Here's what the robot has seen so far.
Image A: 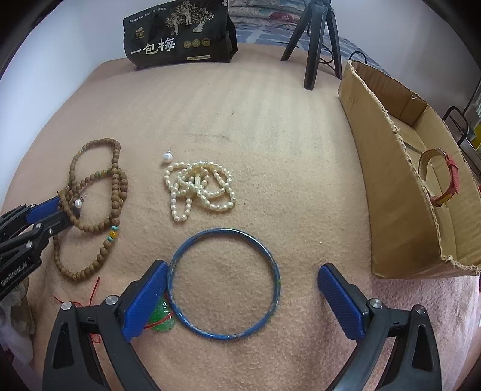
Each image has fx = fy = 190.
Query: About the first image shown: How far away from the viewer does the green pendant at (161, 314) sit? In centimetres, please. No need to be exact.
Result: approx. 9 cm
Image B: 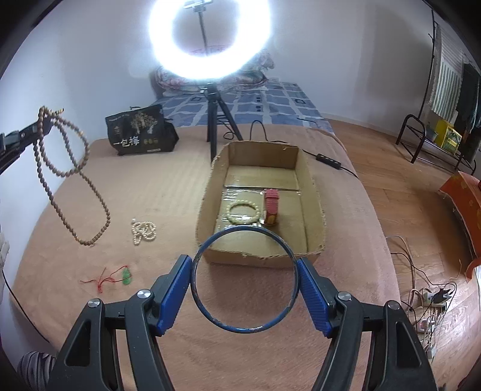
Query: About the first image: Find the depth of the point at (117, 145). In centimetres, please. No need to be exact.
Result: approx. 15 cm
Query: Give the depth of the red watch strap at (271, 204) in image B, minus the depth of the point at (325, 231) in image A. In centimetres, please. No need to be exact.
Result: 15 cm
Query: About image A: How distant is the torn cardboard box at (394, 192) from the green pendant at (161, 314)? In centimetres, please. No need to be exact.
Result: approx. 16 cm
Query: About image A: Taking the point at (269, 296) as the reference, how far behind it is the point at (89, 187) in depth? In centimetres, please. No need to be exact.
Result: approx. 3 cm
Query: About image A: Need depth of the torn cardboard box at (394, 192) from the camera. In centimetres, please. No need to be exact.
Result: approx. 9 cm
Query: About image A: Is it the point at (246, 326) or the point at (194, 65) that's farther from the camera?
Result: the point at (194, 65)
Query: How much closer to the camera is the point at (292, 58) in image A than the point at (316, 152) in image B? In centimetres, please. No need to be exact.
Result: 20 cm
